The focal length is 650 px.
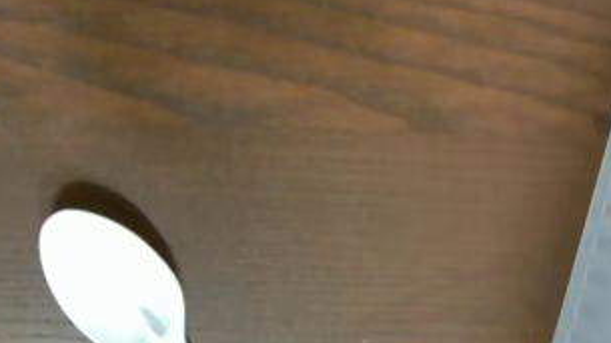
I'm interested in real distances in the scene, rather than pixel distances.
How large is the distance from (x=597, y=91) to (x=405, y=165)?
90 millimetres

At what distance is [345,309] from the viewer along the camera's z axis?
0.255m

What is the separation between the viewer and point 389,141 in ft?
0.844

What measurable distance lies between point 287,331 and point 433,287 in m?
0.063

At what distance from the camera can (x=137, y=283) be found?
0.745ft

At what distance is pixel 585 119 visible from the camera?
27.9 centimetres

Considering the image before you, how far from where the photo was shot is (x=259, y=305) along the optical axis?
24.7cm

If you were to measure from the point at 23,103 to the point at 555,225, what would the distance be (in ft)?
0.704

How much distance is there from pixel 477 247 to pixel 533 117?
5.8 centimetres

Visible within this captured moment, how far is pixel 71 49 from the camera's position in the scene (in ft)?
0.748

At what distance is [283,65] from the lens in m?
0.246

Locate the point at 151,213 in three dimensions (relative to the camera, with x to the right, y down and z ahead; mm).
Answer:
(-57, 16, 236)

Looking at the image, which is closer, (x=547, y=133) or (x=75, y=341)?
(x=75, y=341)

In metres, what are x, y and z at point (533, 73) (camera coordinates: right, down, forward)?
(0.091, -0.039, 0.272)

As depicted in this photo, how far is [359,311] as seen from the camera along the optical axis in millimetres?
257

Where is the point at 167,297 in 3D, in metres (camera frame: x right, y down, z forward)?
(-0.050, 0.046, 0.230)

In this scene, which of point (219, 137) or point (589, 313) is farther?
point (589, 313)

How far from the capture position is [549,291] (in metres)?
0.277

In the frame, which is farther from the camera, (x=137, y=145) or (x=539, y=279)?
(x=539, y=279)

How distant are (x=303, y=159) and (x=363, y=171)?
2.4 cm

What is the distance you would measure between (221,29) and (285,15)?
24 millimetres
